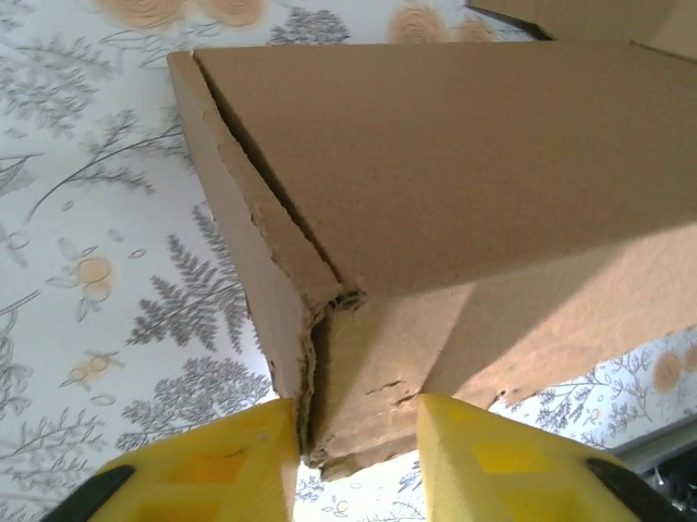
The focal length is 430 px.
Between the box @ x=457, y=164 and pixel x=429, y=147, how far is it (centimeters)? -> roughly 1.0 cm
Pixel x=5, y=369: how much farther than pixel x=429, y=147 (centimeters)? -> roughly 6.8 cm
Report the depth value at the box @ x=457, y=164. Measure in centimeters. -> roughly 10.6 cm
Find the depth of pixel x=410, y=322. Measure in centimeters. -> roughly 7.7 cm
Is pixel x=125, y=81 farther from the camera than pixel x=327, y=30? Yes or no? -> no
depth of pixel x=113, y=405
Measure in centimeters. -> roughly 19.8 cm
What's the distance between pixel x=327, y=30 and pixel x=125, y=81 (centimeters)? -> roughly 10.4 cm
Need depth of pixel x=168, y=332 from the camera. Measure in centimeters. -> roughly 20.5 cm
